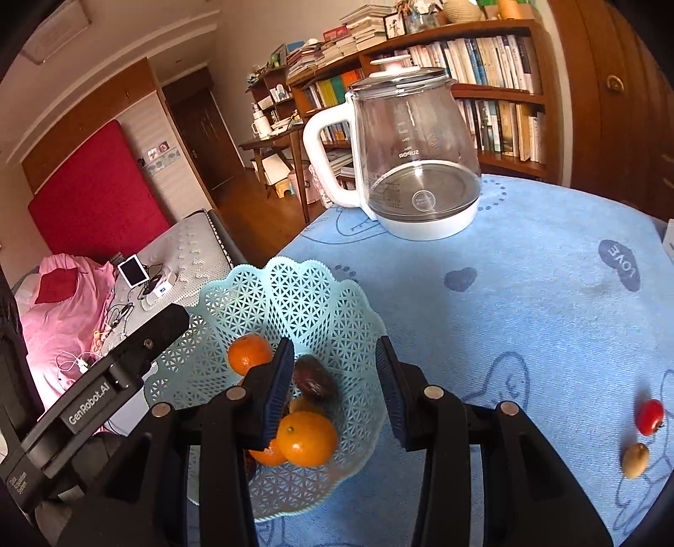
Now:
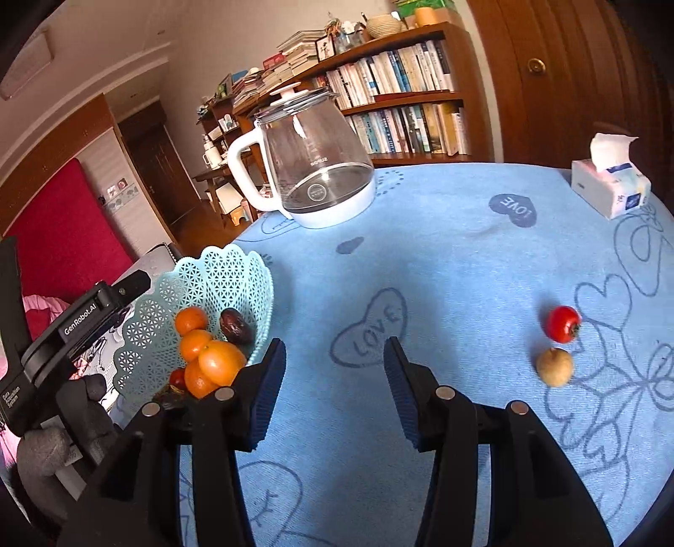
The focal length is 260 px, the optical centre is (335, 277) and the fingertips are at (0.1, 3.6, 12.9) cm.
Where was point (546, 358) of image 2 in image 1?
[633, 454]
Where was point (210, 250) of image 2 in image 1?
[280, 261]
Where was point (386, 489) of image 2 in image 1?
out of view
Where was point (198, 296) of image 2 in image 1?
[257, 315]
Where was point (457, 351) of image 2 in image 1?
[568, 438]
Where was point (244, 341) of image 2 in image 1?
[324, 398]
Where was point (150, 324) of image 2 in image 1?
[191, 344]
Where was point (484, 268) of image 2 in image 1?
[603, 341]
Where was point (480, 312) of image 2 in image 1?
[594, 395]
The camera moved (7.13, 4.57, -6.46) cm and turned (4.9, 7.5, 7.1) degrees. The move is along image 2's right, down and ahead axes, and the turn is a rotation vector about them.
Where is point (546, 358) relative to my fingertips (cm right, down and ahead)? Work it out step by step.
In image 1: (633, 454)
Lens distortion: too large to triangulate
Estimated depth ≈ 12.4 cm
Right of the camera ≈ 14.0 cm
Down from the camera ≈ 5.5 cm
Offset = (right, down, depth) - fingertips = (14.0, 5.5, 12.4) - (0.1, 3.6, 12.9) = (13.9, 1.9, -0.5) cm
Between the fingers? no
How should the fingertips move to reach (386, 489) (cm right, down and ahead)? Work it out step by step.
In image 1: out of view, so can't triangulate
Estimated depth ≈ 11.7 cm
Right of the camera ≈ 3.1 cm
Down from the camera ≈ 13.0 cm
Offset = (right, down, depth) - fingertips = (3.1, 13.0, 11.7) - (0.1, 3.6, 12.9) = (3.0, 9.4, -1.2) cm
Between the fingers? no
